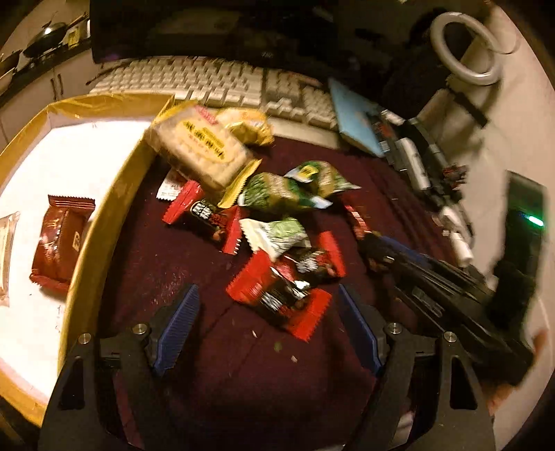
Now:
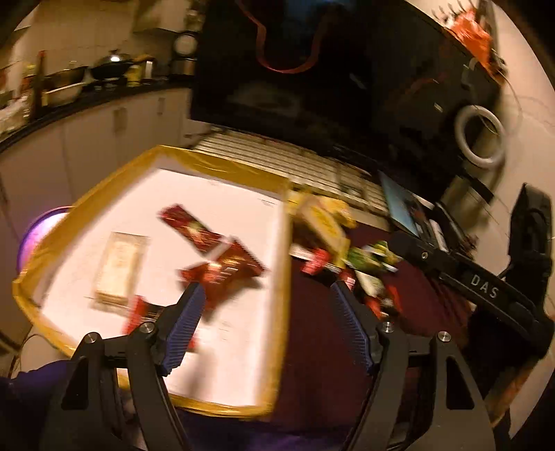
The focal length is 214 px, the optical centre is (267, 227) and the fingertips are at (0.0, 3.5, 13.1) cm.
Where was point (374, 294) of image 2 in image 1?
[275, 253]
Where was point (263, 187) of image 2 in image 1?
[146, 113]
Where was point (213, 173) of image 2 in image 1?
[98, 114]
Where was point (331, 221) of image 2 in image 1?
[225, 139]
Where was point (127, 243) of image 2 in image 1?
[5, 226]
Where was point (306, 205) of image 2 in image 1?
[171, 120]
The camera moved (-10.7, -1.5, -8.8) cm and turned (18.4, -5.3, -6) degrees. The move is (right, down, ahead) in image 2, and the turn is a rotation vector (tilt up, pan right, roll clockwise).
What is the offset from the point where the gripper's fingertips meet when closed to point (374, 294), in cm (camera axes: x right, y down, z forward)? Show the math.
In image 1: (275, 253)
Lens distortion: too large to triangulate
Depth ≈ 21.2 cm
Right of the camera ≈ 12.1 cm
Down from the camera ≈ 7.5 cm
Offset = (right, down, depth) − fingertips = (12.1, 7.5, 21.2) − (0.0, 3.5, 13.1) = (12.1, 4.0, 8.1) cm
Is that point where the fingertips would close? no
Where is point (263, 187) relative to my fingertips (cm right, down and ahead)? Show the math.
In image 1: (146, 113)
Lens distortion: too large to triangulate
Depth ≈ 34.5 cm
Right of the camera ≈ -0.7 cm
Down from the camera ≈ -6.6 cm
Offset = (right, down, depth) − fingertips = (-0.7, -6.6, 34.5) − (0.0, 3.5, 13.1) = (-0.7, -10.1, 21.4) cm
Is that point where the fingertips would close? no
